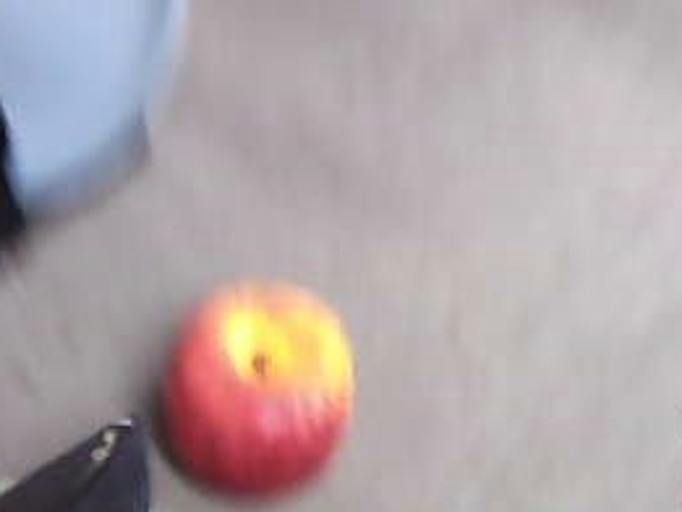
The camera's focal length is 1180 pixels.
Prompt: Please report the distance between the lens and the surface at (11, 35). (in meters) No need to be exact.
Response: Looks like 0.50 meters.

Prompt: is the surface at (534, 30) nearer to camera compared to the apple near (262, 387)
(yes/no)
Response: no

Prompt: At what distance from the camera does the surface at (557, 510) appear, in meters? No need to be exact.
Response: Around 0.49 meters.

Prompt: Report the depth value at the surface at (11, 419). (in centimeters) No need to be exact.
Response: 49 centimeters from the camera.

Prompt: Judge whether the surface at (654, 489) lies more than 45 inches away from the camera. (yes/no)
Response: no

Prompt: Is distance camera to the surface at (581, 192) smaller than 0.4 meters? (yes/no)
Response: no

